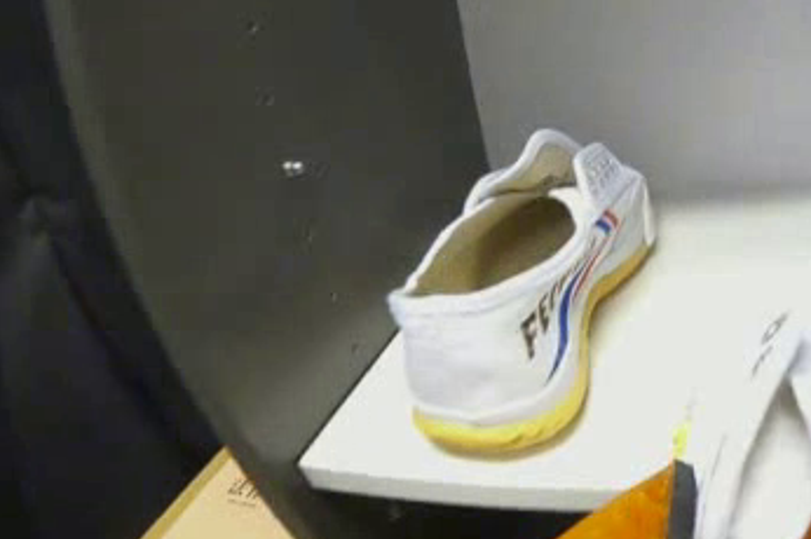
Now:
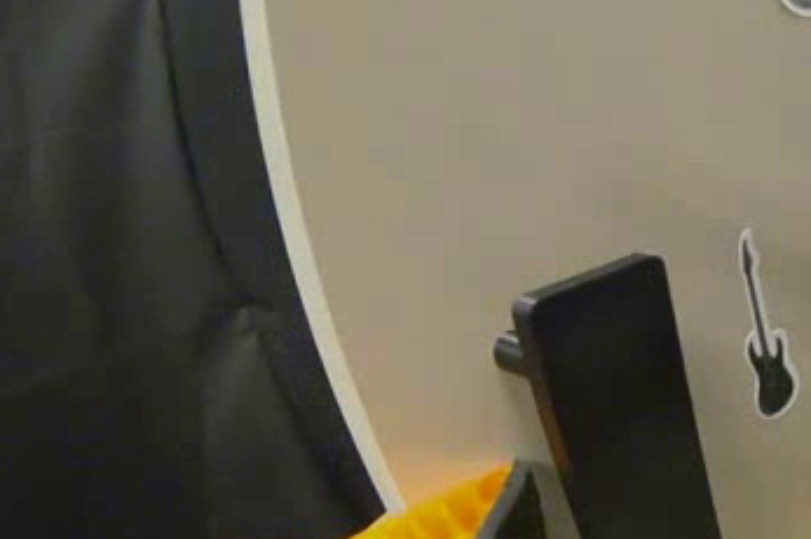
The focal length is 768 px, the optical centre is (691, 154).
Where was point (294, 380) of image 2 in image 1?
[93, 292]
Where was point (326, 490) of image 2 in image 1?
[141, 414]
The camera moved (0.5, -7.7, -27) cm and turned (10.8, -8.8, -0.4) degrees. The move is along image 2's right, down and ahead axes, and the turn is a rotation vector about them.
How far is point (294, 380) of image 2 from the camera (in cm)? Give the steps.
Same point in image 1: (93, 292)
Lens distortion: too large to triangulate
Depth ≈ 103.8 cm
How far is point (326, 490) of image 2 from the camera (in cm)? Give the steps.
Same point in image 1: (141, 414)
Lens distortion: too large to triangulate
Depth ≈ 102.6 cm
